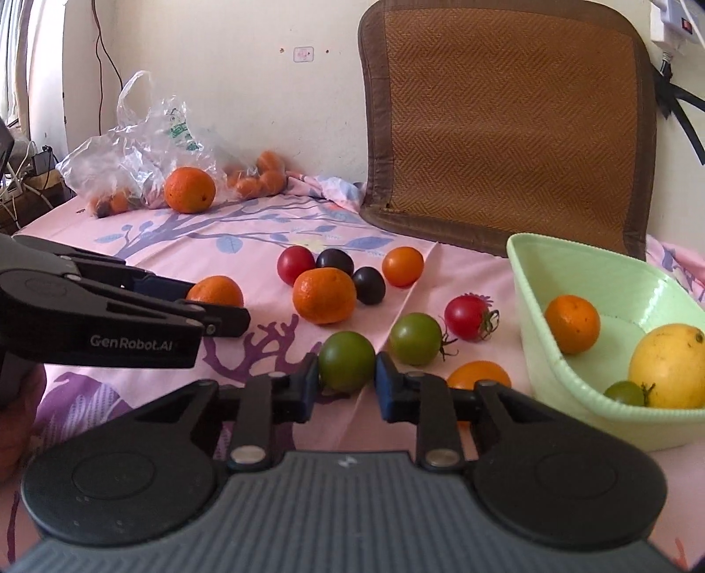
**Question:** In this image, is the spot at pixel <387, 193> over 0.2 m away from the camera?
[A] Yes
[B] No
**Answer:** A

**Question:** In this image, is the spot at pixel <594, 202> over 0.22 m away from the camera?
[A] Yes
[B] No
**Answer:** A

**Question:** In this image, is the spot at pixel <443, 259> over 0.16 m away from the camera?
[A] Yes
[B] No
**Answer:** A

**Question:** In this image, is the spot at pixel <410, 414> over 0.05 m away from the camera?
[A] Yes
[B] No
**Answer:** A

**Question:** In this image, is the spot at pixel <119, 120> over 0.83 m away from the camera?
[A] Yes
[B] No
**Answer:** B

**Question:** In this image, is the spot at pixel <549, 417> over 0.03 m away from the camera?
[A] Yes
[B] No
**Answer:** A

